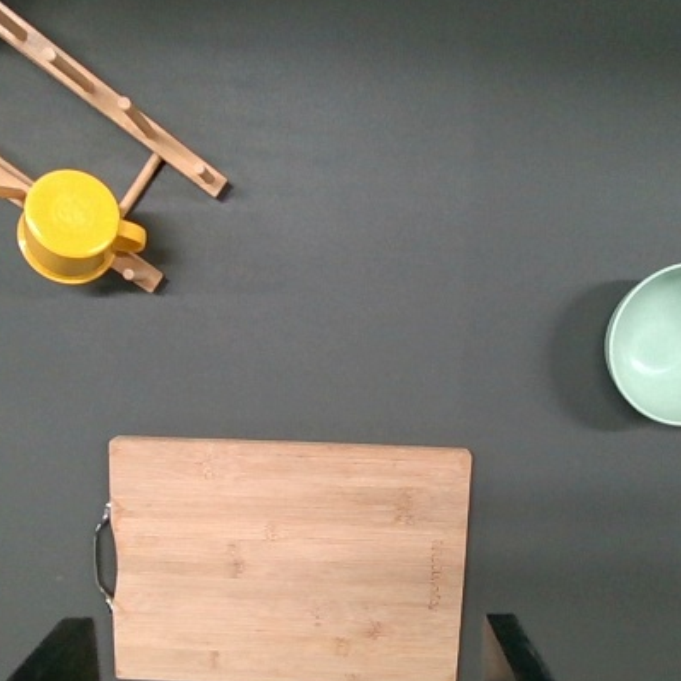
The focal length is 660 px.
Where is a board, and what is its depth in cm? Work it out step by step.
Location: (285, 564)
Opposite edges: (116, 558), (464, 571)
Size in pixels = √((464 − 116)² + (571 − 558)²) = 348 px
Physical size ≈ 32.6 cm
Distance = focal length × physical size ÷ size in pixels = 660 × 32.6 ÷ 348 = 61.8 cm
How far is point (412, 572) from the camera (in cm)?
61.5
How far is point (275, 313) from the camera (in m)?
0.594
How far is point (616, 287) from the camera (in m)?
0.586
